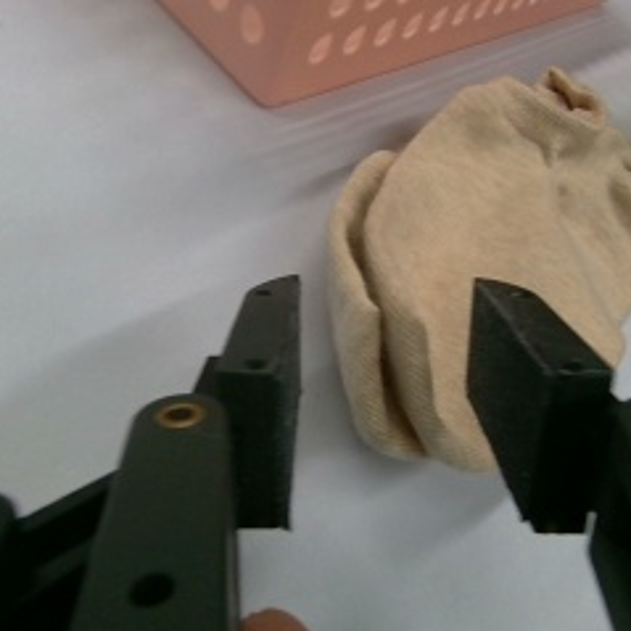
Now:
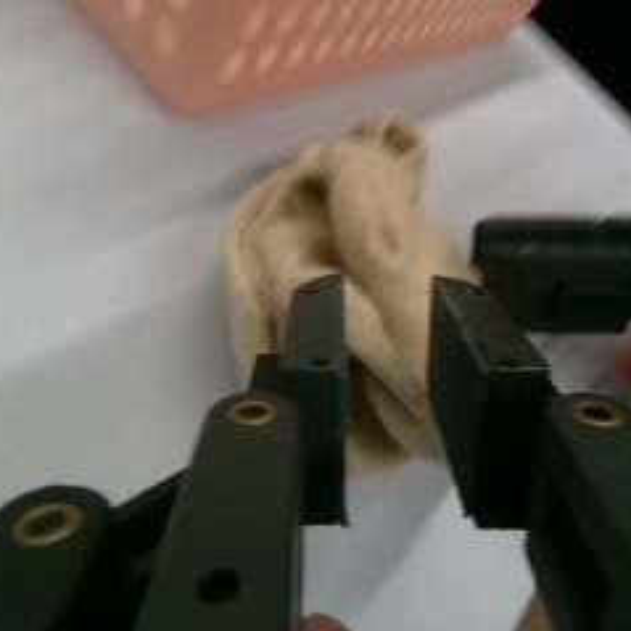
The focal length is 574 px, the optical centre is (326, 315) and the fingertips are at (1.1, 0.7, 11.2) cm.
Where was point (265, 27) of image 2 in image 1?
[353, 4]
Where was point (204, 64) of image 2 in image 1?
[291, 51]
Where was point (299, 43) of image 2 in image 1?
[388, 19]
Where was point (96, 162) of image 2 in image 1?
[186, 158]
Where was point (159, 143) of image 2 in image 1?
[251, 136]
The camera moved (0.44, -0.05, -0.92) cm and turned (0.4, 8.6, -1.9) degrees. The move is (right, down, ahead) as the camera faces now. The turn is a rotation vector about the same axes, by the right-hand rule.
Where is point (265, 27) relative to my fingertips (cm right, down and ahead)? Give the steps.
Same point in image 1: (353, 4)
Lens distortion: small
With the camera's turn undone = (353, 4) rotated by (-0.4, -8.6, 1.9) degrees = (277, 8)
Disparity in y = 8 - 27 = -19 px
Pixels from centre = 8 - 315 = -307 px
Depth = (focal length * move down - pixels from centre * move ahead) / disparity = (574 * (-0.05) - (-307) * (-0.92)) / (-19) = (-28.7 - 282.44) / (-19) = -311.14 / (-19) = 16.4 cm
Right of the camera = (x - centre x) * depth / focal length = (265 - 326) * 16.4 / 574 = -1.7 cm
Down from the camera = (y - centre y) * depth / focal length = (27 - 315) * 16.4 / 574 = -8.2 cm
From the fingertips = (right, down, depth) - fingertips = (-1.7, -8.2, 16.4) - (1.1, 0.7, 11.2) = (-2.8, -8.9, 5.2) cm
Between the fingers? no
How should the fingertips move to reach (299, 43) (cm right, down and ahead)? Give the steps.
Same point in image 1: (388, 19)
Lens distortion: small
With the camera's turn undone = (388, 19) rotated by (-0.4, -8.6, 1.9) degrees = (311, 27)
Disparity in y = 27 - 43 = -16 px
Pixels from centre = 27 - 315 = -288 px
Depth = (focal length * move down - pixels from centre * move ahead) / disparity = (574 * (-0.05) - (-288) * (-0.92)) / (-16) = (-28.7 - 264.96) / (-16) = -293.66 / (-16) = 18.4 cm
Right of the camera = (x - centre x) * depth / focal length = (299 - 326) * 18.4 / 574 = -0.9 cm
Down from the camera = (y - centre y) * depth / focal length = (43 - 315) * 18.4 / 574 = -8.7 cm
From the fingertips = (right, down, depth) - fingertips = (-0.9, -8.7, 18.4) - (1.1, 0.7, 11.2) = (-2.0, -9.4, 7.2) cm
Between the fingers? no
